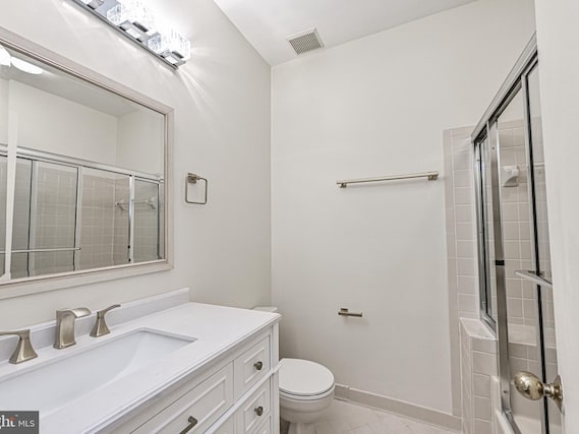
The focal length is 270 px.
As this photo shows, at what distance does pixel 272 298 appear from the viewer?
7.53ft

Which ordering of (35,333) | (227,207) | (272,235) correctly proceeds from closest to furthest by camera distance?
1. (35,333)
2. (227,207)
3. (272,235)

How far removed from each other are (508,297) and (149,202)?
1.80 metres

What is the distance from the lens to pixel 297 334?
217 cm

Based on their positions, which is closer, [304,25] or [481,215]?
[481,215]

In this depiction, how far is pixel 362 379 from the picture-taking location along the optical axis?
193cm

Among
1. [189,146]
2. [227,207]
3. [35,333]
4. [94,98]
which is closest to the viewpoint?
[35,333]

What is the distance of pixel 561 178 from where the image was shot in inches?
20.6

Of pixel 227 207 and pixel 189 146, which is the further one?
pixel 227 207

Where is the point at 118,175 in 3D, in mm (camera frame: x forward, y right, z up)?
(1188, -729, 178)

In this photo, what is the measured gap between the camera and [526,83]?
0.98 m

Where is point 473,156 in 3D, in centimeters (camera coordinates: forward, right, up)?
(170, 115, 38)

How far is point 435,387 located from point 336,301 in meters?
0.80

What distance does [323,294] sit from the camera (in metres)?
2.10

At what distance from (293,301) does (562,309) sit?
181 cm

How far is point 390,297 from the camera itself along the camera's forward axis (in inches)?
74.0

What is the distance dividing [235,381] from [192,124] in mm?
1280

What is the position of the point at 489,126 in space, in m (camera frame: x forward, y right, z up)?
(1.42, 1.05, 0.47)

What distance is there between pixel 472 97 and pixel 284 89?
4.54ft

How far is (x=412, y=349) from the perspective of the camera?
1802 millimetres

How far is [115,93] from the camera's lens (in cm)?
115

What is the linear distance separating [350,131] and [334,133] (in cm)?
13

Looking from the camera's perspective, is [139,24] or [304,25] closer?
[139,24]
